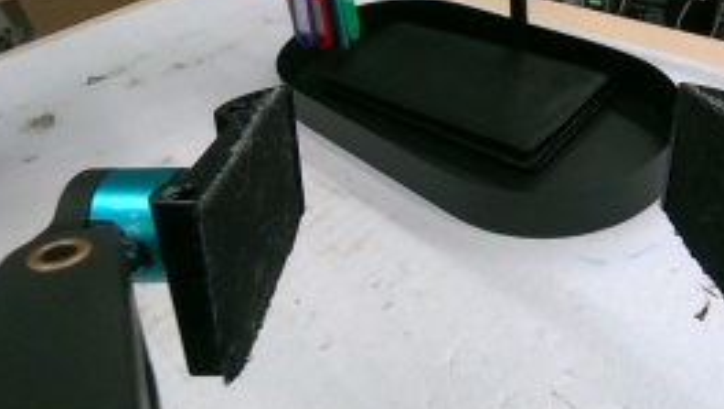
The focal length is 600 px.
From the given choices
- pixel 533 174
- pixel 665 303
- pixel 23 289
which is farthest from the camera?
pixel 533 174

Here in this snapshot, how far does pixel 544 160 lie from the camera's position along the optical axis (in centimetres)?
32.4

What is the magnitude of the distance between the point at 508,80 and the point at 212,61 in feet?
0.90

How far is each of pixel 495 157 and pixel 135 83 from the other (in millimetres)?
329

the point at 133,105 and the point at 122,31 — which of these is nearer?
the point at 133,105

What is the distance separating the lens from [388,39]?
446 mm

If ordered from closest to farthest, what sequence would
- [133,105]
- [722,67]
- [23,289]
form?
[23,289]
[722,67]
[133,105]

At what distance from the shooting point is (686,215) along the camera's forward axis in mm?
101

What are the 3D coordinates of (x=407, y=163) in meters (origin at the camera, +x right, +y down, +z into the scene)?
(0.025, -0.023, 0.321)

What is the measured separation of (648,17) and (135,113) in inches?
56.48

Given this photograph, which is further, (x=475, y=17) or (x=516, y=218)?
(x=475, y=17)

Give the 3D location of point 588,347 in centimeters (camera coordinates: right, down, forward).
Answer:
(9.3, 5.8, 23.8)

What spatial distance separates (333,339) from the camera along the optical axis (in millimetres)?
271

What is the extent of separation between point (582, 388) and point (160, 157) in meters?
0.31

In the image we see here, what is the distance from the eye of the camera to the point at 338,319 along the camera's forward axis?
0.28 m

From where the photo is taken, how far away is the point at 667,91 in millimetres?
319

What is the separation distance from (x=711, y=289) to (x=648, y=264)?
28 mm

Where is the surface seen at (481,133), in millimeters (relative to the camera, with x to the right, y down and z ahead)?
(68, -41, 333)

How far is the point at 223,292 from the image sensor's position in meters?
0.08

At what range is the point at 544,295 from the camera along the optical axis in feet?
0.86

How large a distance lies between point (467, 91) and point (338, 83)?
0.09 metres

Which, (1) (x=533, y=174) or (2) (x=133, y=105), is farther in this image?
(2) (x=133, y=105)

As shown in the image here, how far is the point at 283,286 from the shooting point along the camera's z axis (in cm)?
30.1
